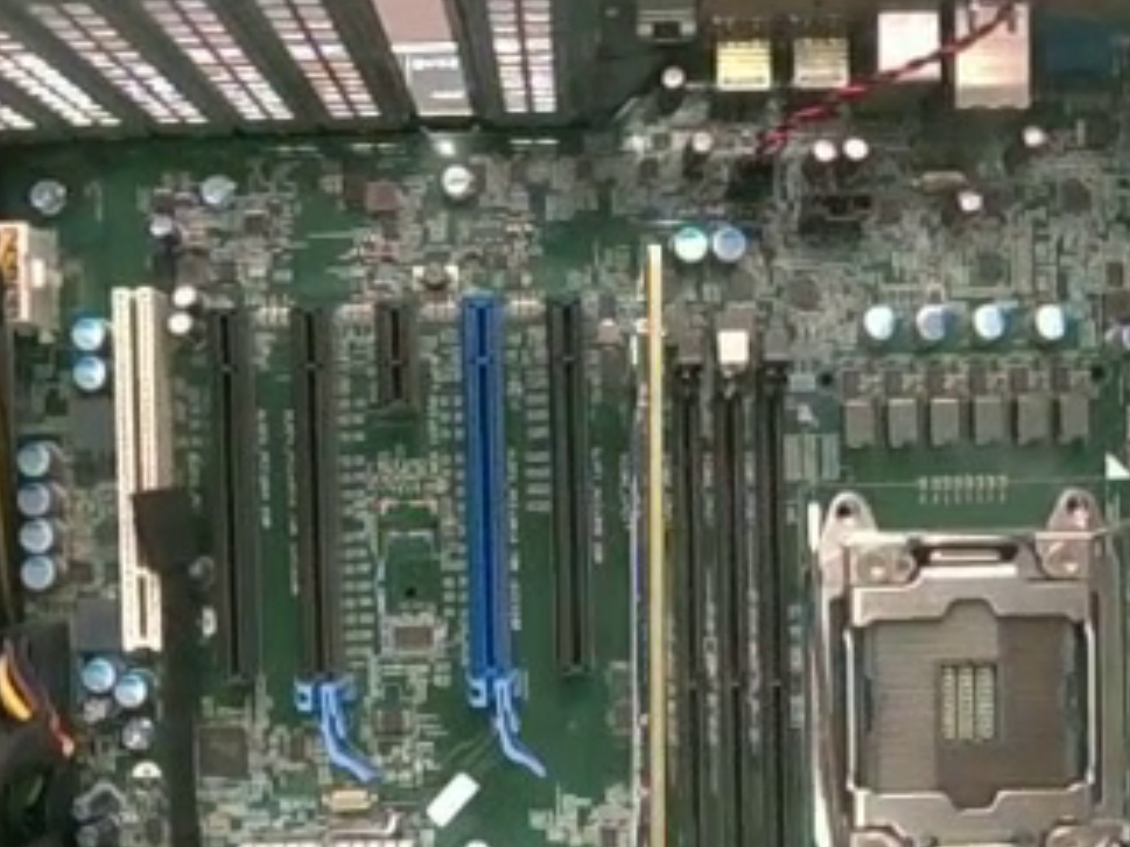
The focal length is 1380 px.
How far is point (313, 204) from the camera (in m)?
0.337
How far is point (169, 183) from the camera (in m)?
0.337
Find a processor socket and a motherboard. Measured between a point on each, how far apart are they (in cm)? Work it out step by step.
Processor socket: at (970, 684), depth ≈ 33.6 cm
Motherboard: at (792, 533), depth ≈ 33.8 cm
Gap in the image plane ≈ 5.7 cm
Depth gap = 33.8 - 33.6 = 0.2 cm
Straight-line distance = √(gap in the image plane² + depth gap²) = √(5.7² + 0.2²) = 5.7 cm
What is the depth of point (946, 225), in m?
0.336
